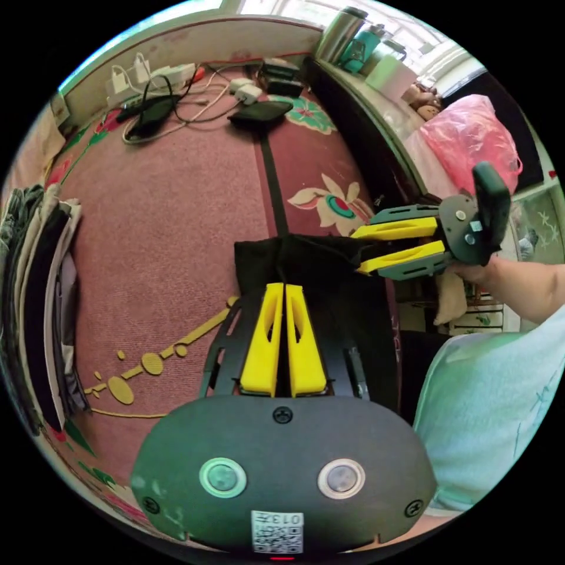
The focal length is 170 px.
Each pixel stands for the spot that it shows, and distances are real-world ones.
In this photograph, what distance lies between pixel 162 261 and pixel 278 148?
267 mm

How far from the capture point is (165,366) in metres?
0.17

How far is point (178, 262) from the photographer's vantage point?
0.617ft

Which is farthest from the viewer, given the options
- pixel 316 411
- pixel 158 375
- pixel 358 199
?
pixel 358 199

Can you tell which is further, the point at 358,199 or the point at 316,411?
the point at 358,199

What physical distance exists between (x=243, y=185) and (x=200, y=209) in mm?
73

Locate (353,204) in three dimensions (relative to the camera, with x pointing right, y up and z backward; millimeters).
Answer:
(127, 154, -271)

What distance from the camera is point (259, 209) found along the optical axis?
0.721ft

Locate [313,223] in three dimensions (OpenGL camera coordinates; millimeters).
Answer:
(43, 97, -241)

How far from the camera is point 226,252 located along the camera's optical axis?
0.20 meters

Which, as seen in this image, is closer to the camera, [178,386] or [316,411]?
[316,411]

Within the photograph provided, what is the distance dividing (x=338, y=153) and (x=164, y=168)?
0.34 metres

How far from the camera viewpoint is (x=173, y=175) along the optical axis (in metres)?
0.19

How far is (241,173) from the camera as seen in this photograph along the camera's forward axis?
8.46 inches

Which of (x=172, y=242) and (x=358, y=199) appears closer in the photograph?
(x=172, y=242)

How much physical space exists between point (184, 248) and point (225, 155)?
16.9 centimetres

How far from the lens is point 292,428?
0.137 ft

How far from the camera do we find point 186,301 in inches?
7.43

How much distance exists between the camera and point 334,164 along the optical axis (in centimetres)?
26.8

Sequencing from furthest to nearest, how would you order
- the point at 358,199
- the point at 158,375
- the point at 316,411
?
1. the point at 358,199
2. the point at 158,375
3. the point at 316,411

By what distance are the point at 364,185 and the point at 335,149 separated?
0.338ft

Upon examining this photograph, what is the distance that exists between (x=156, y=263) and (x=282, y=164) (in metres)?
0.25

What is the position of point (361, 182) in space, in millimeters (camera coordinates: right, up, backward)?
(159, 221, -285)
